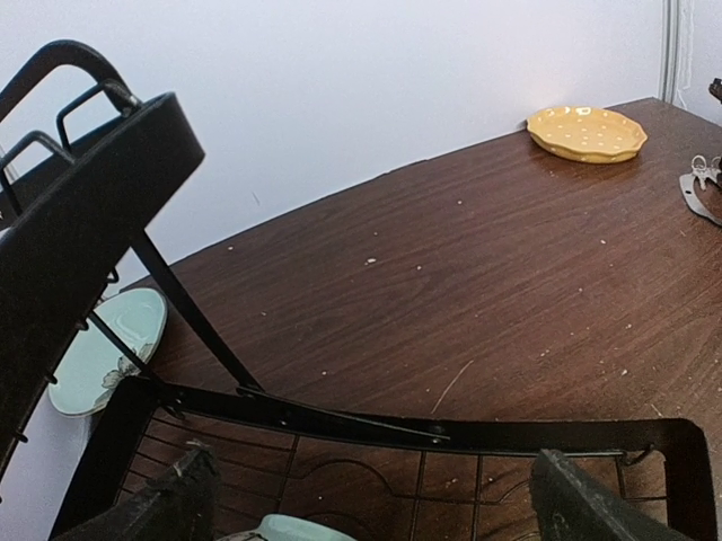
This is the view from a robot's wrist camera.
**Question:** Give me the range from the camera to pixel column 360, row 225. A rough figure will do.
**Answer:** 0.46 meters

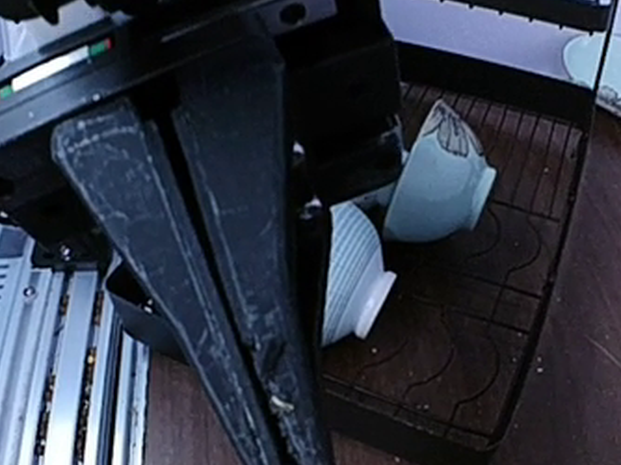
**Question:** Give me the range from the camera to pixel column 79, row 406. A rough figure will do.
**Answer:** 0.42 meters

